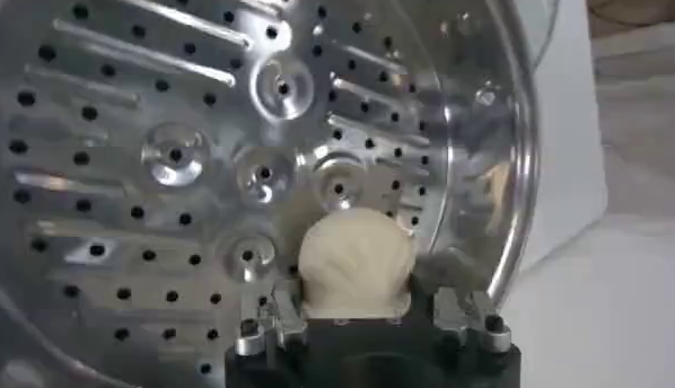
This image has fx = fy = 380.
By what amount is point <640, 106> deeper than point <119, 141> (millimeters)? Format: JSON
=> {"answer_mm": 855}
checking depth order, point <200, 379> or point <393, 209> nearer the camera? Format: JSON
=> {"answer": "point <200, 379>"}
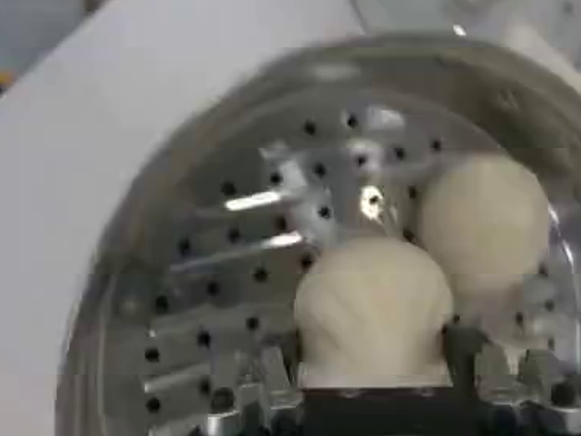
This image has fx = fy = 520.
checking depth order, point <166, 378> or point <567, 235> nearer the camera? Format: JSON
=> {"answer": "point <166, 378>"}
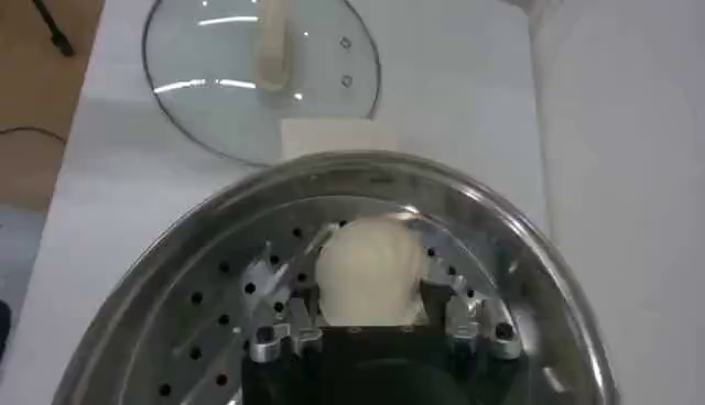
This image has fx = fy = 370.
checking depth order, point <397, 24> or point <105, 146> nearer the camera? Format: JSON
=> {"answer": "point <105, 146>"}
